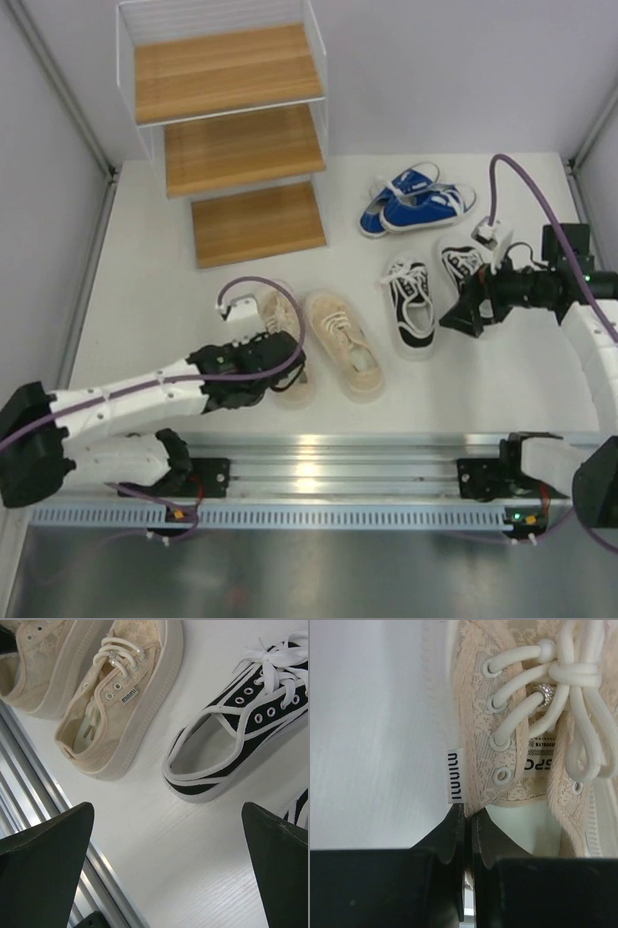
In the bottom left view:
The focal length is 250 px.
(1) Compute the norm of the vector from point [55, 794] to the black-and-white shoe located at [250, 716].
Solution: 12.2 inches
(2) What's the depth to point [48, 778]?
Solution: 16.0 inches
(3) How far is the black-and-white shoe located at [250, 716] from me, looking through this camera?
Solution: 8.7 inches
